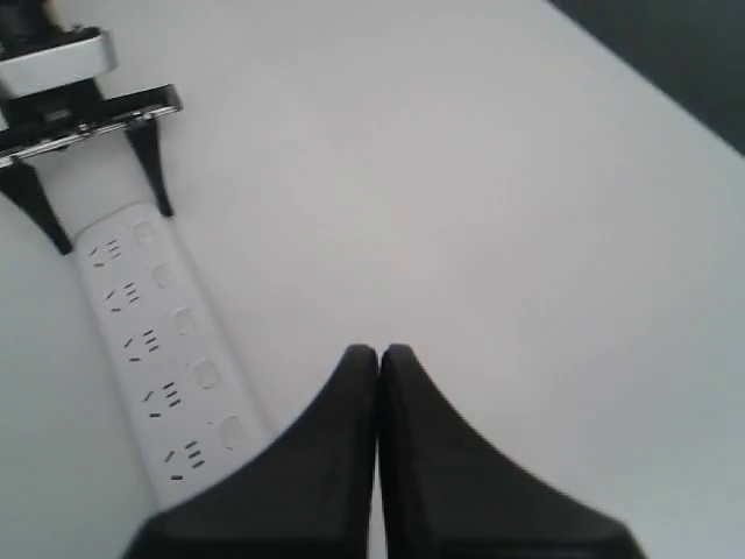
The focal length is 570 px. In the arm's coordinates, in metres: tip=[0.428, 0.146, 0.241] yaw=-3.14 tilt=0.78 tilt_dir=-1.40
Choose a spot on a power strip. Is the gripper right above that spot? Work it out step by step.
Power strip: at (134, 338)
Where the gripper would land: (431, 475)
Offset right in the image ≈ -0.198 m
Offset up in the image ≈ 0.084 m
Image right, in the arm's axes = (cos(yaw), sin(yaw)) = (cos(-3.14), sin(-3.14)) = (-1.000, -0.002)
Image up, in the arm's axes = (-sin(yaw), cos(yaw)) = (0.002, -1.000)
Move = offset right · image right + offset up · image up = -0.198 · (-1.000, -0.002) + 0.084 · (0.002, -1.000) = (0.198, -0.084) m
Goal = tip + move = (0.428, 0.146) + (0.198, -0.084) = (0.626, 0.062) m
Length of the move = √(0.198² + (-0.084)²) = 0.215 m
Lined up (within 0.02 m)? 0.215 ≥ 0.02, so no
